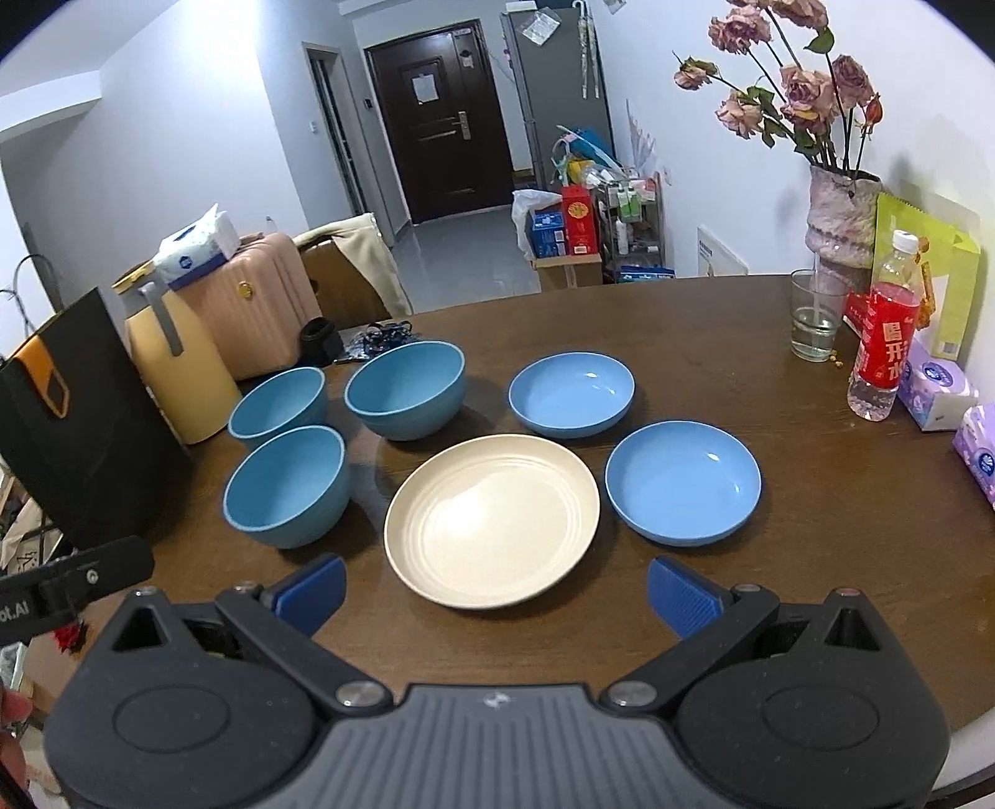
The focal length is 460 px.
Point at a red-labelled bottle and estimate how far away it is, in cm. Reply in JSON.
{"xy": [887, 340], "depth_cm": 34.7}
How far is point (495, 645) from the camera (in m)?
0.341
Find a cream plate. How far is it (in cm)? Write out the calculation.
Position in the image: (492, 520)
Edge pixels: (385, 522), (598, 522)
Apparent size = 598 - 385 = 213 px
True size: about 19.6 cm
Depth = focal length * true size / apparent size = 460 * 19.6 / 213 = 42.3 cm
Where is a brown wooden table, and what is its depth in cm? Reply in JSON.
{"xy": [809, 592], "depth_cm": 30.5}
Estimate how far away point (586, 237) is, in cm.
186.5
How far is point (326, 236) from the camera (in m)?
0.887
